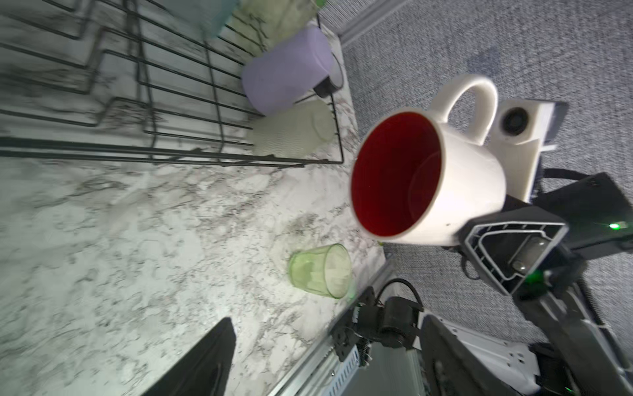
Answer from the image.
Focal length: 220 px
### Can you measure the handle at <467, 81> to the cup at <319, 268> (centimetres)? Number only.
27.7

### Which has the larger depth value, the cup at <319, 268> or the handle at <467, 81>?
cup

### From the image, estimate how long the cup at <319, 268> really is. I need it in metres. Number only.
0.107

